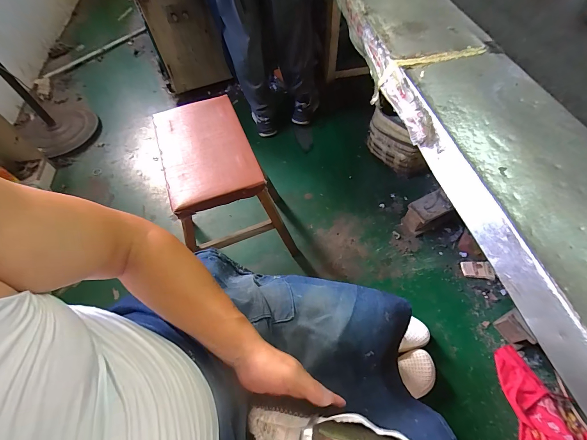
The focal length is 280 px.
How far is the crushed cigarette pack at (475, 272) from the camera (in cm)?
105.0
